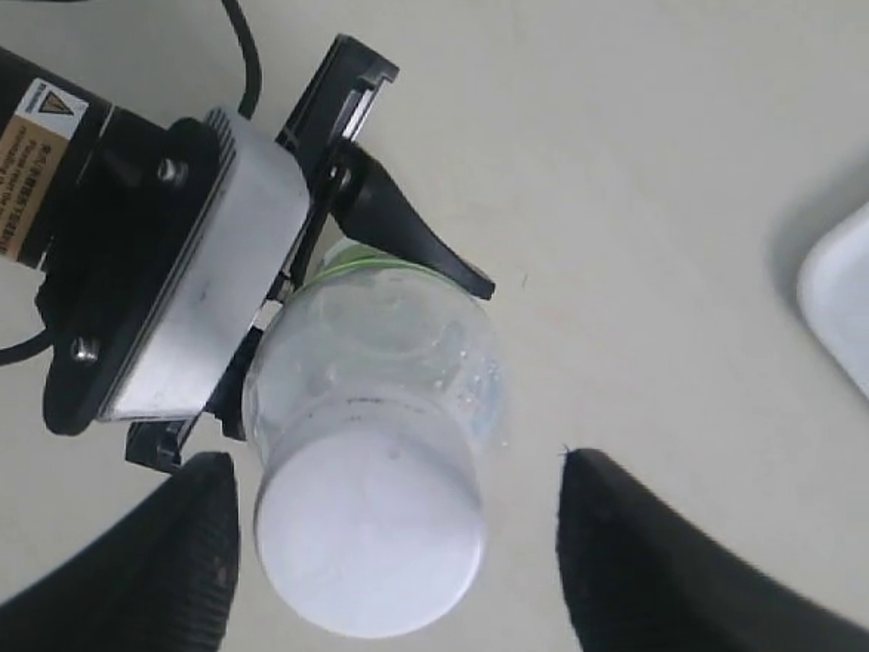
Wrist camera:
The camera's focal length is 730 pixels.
Measured at the fingertips, my distance to the cap located at (369, 544) is 0.8 centimetres.
Measured at the fingertips, my distance to the tray located at (841, 295) is 30.6 centimetres.
